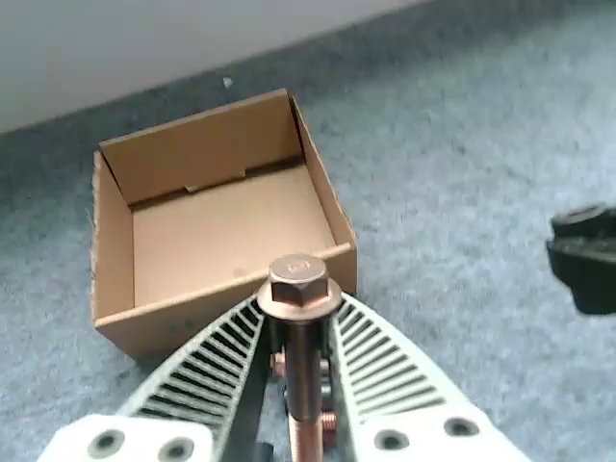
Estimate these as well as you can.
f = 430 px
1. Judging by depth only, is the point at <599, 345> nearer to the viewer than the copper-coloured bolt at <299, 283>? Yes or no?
No.
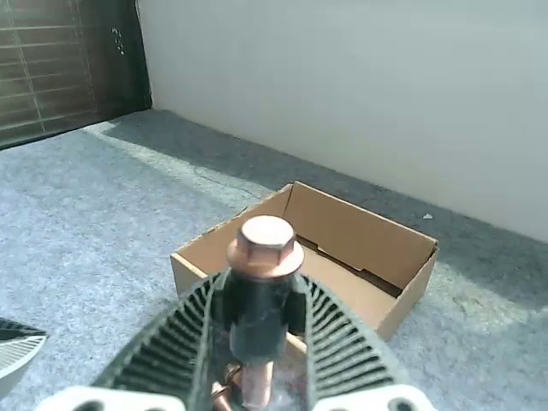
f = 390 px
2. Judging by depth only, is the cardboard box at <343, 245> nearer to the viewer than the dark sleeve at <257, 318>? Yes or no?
No.
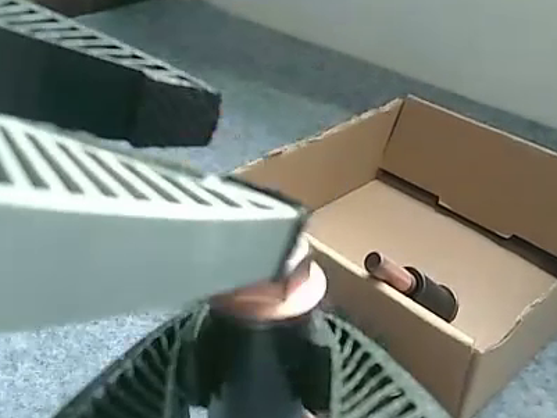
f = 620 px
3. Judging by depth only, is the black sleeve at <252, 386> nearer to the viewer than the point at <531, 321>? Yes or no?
Yes.
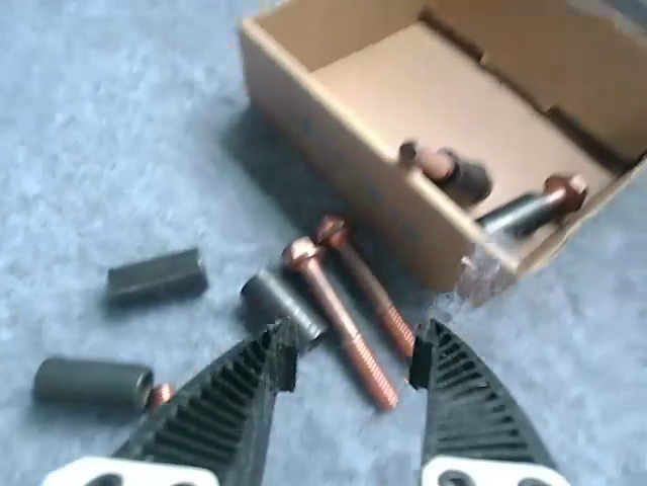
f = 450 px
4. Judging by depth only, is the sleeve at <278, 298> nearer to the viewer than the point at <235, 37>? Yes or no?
Yes.
